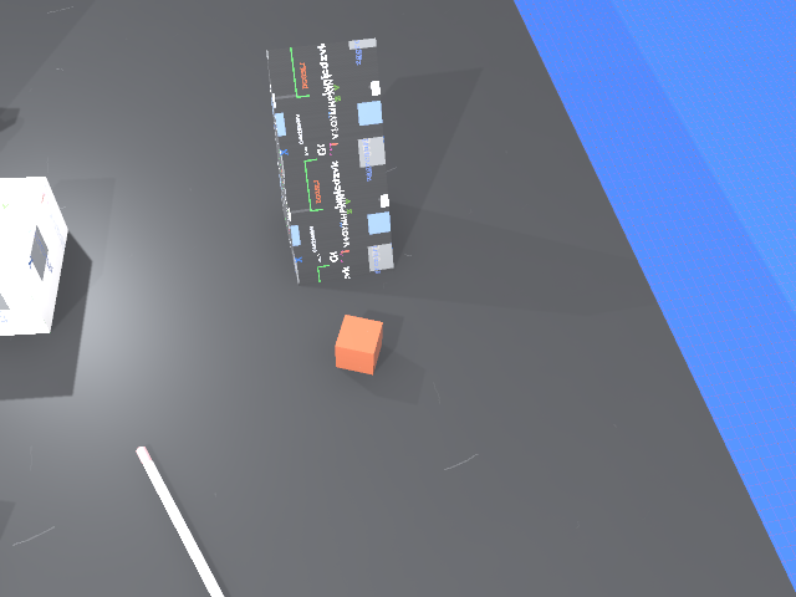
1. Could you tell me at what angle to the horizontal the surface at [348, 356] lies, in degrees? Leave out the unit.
90
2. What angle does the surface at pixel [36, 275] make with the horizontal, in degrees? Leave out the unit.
90
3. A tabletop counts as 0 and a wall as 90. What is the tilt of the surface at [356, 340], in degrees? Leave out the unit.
0
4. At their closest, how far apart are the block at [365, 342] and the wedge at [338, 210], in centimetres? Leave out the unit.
6.0
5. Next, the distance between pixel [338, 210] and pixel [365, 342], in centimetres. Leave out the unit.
12.1
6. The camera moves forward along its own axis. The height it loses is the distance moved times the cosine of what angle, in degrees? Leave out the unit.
36
